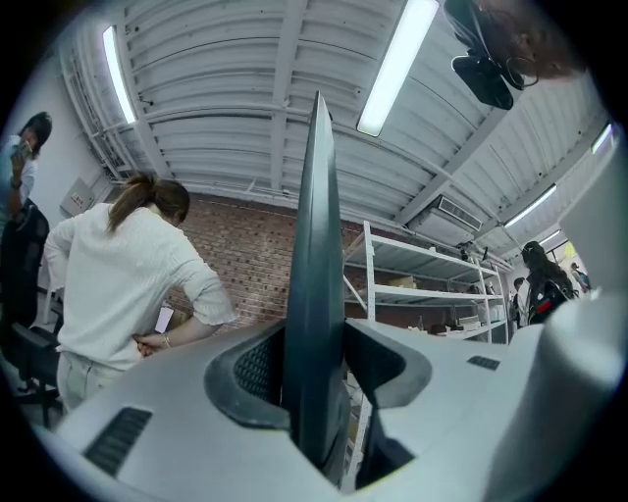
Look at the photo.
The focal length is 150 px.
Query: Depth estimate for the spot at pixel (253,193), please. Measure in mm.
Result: 1677 mm
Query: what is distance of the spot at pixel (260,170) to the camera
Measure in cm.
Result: 181.5 cm
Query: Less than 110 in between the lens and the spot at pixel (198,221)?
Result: yes
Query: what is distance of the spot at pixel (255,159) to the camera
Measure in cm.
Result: 166.7 cm
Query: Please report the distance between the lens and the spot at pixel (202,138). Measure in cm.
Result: 134.9 cm
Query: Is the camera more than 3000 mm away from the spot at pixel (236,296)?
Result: no
